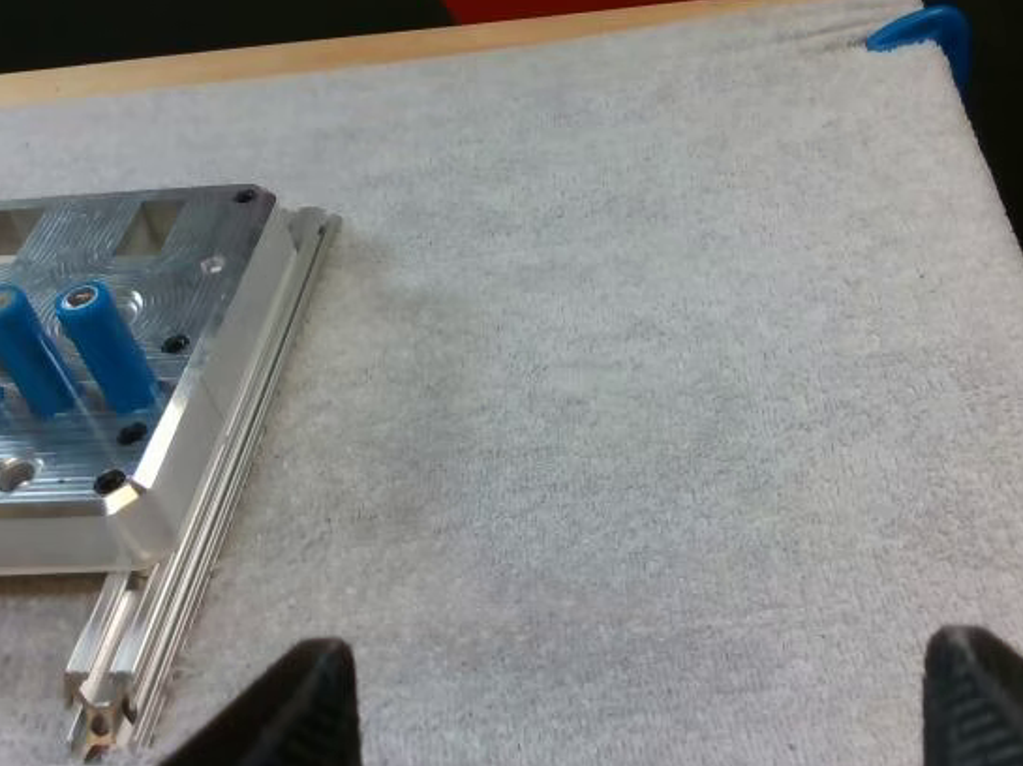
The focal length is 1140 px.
What's the blue cylinder at pixel (89,312)'s width? Use millimeters. Reply in plain English.
Answer:
Edge to edge, the blue cylinder at pixel (89,312) spans 18 mm.
The blue cylinder at pixel (89,312) length? Use millimeters. Reply in plain English.
Answer:
In real life, the blue cylinder at pixel (89,312) is about 47 mm long.
The blue cylinder at pixel (89,312) is how far from the camera? Use millimeters. Reply in plain English.
Answer:
The range from the camera to the blue cylinder at pixel (89,312) is 391 mm.
